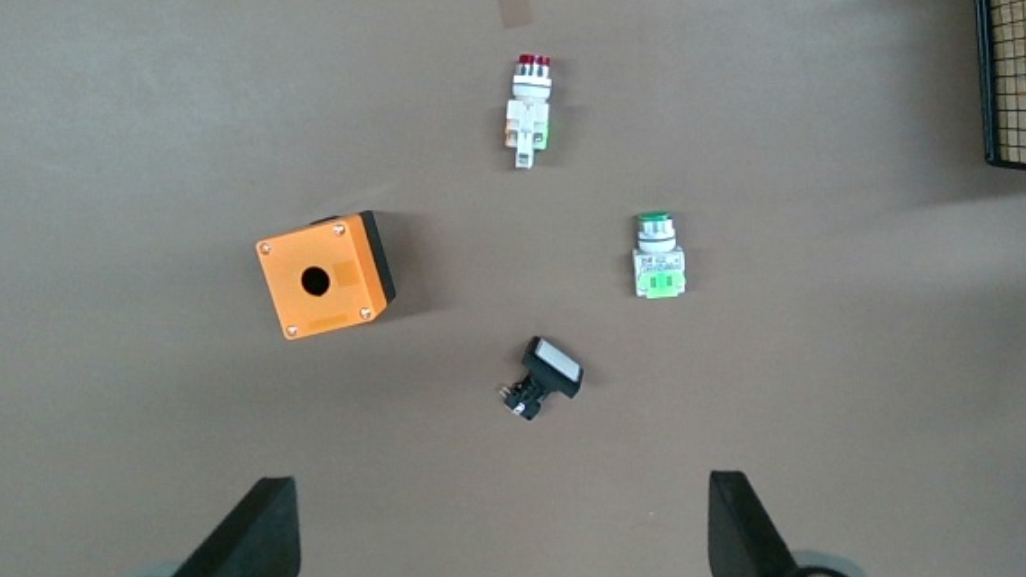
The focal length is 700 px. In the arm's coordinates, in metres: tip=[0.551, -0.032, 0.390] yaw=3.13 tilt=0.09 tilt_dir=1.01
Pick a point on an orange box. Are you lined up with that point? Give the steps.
Orange box: at (324, 268)
Going straight down, the gripper lands at: (563, 221)
Error right in the picture: about -0.171 m
Error up in the picture: about -0.022 m
Picture right, in the arm's axes = (cos(yaw), sin(yaw)) = (cos(3.13), sin(3.13)) = (-1.000, 0.012)
Picture up, in the arm's axes = (-sin(yaw), cos(yaw)) = (-0.012, -1.000)
Move = error right * picture right + error up * picture up = -0.171 * (-1.000, 0.012) + (-0.022) * (-0.012, -1.000) = (0.171, 0.020) m
Target = tip + move = (0.551, -0.032) + (0.171, 0.020) = (0.722, -0.012) m
Length of the move = sqrt(0.171^2 + 0.020^2) = 0.172 m
Lined up (within 0.02 m)? 0.172 >= 0.02, so no
